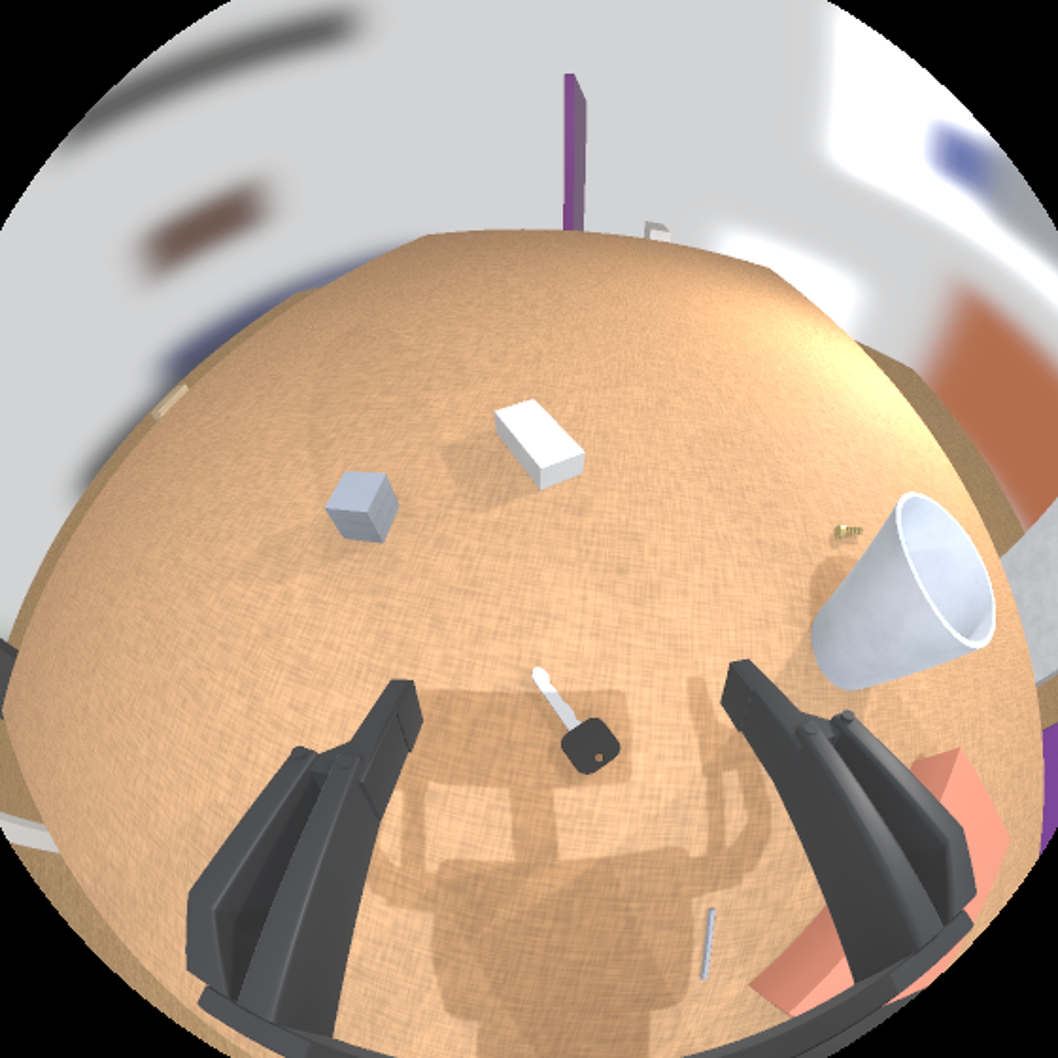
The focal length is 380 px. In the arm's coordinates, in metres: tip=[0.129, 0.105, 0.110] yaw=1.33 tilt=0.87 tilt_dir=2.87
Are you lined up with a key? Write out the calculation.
Key: at (579, 733)
Going straight down, the gripper lands at: (567, 718)
Offset right in the image ≈ 0.005 m
Offset up in the image ≈ -0.008 m
Image right, in the arm's axes = (cos(yaw), sin(yaw)) = (cos(1.33), sin(1.33)) = (0.238, 0.971)
Image up, in the arm's axes = (-sin(yaw), cos(yaw)) = (-0.971, 0.238)
Move = offset right × image right + offset up × image up = 0.005 × (0.238, 0.971) + (-0.008) × (-0.971, 0.238) = (0.009, 0.003) m
Target = tip + move = (0.129, 0.105) + (0.009, 0.003) = (0.138, 0.108) m
Length of the move = √(0.009² + 0.003²) = 0.009 m
Lined up (within 0.02 m)? 0.009 < 0.02, so yes
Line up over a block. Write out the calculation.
Block: at (363, 507)
Going straight down, the gripper lands at: (567, 718)
Offset right in the image ≈ -0.104 m
Offset up in the image ≈ 0.102 m
Image right, in the arm's axes = (cos(yaw), sin(yaw)) = (cos(1.33), sin(1.33)) = (0.238, 0.971)
Image up, in the arm's axes = (-sin(yaw), cos(yaw)) = (-0.971, 0.238)
Move = offset right × image right + offset up × image up = -0.104 × (0.238, 0.971) + 0.102 × (-0.971, 0.238) = (-0.124, -0.077) m
Target = tip + move = (0.129, 0.105) + (-0.124, -0.077) = (0.005, 0.028) m
Length of the move = √((-0.124)² + (-0.077)²) = 0.146 m
Lined up before moving (within 0.02 m)? 0.146 ≥ 0.02, so no
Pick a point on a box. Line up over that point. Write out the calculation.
Box: at (539, 443)
Going straight down, the gripper lands at: (567, 718)
Offset right in the image ≈ -0.006 m
Offset up in the image ≈ 0.159 m
Image right, in the arm's axes = (cos(yaw), sin(yaw)) = (cos(1.33), sin(1.33)) = (0.238, 0.971)
Image up, in the arm's axes = (-sin(yaw), cos(yaw)) = (-0.971, 0.238)
Move = offset right × image right + offset up × image up = -0.006 × (0.238, 0.971) + 0.159 × (-0.971, 0.238) = (-0.156, 0.032) m
Target = tip + move = (0.129, 0.105) + (-0.156, 0.032) = (-0.027, 0.137) m
Length of the move = √((-0.156)² + 0.032²) = 0.159 m
Lined up before moving (within 0.02 m)? 0.159 ≥ 0.02, so no
